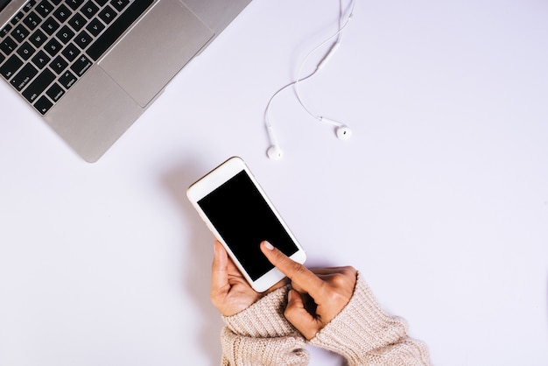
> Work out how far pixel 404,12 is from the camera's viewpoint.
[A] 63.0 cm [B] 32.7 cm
A
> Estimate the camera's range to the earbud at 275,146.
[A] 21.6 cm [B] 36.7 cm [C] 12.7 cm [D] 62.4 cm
D
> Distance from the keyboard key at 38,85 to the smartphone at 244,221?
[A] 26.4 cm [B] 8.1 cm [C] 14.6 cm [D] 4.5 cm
A
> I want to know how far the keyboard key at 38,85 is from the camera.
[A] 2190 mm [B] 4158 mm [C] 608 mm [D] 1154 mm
C
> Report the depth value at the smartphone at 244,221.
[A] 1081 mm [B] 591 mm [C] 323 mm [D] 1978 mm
B
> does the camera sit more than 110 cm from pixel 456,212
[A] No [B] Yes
A
